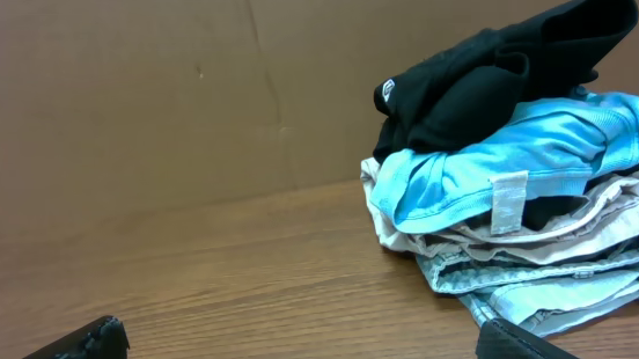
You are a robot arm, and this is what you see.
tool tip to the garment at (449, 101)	26.8 centimetres.
